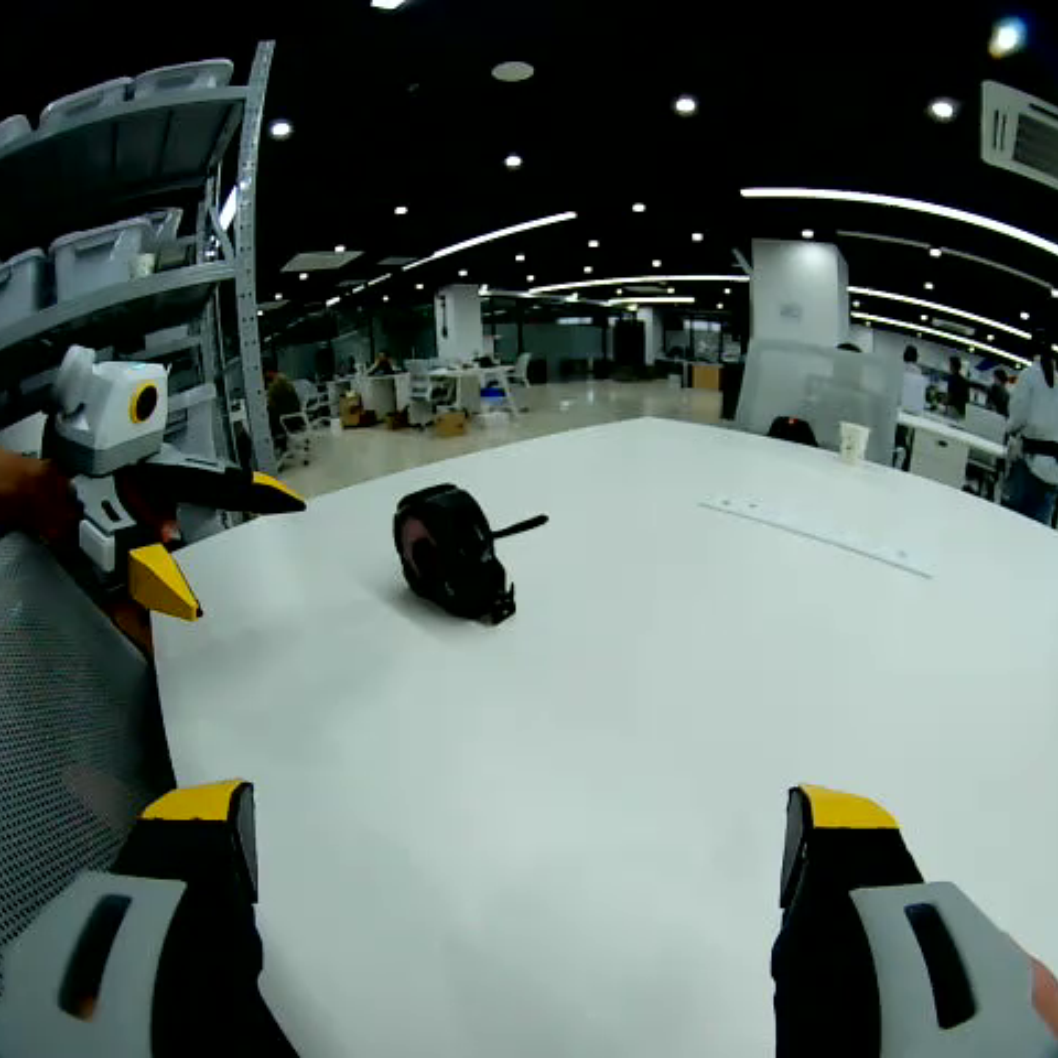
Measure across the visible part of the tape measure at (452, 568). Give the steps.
Real size: about 8.5 cm
Endpoints: (439, 608), (475, 501)
Apparent size = sqrt((475 - 439)^2 + (608 - 501)^2) = 113 px
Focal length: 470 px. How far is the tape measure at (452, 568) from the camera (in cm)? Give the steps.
Depth = focal length * real size / apparent size = 470 * 8.5 / 113 = 35.4 cm
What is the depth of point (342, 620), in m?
0.346
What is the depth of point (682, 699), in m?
0.248
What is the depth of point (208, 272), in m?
0.695
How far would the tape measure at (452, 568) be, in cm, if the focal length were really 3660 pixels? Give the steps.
Depth = focal length * real size / apparent size = 3660 * 8.5 / 113 = 275.3 cm
